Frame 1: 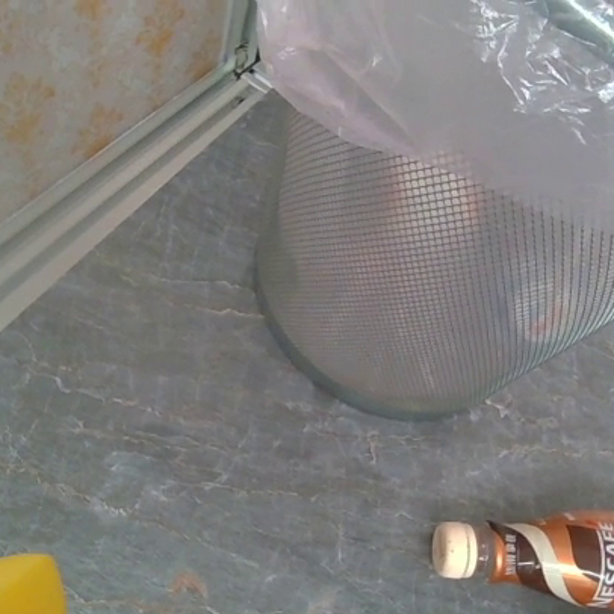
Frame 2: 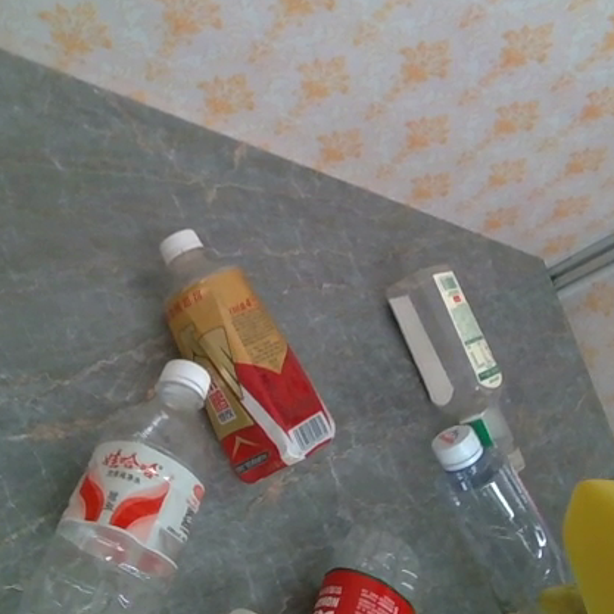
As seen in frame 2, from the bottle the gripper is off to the right.
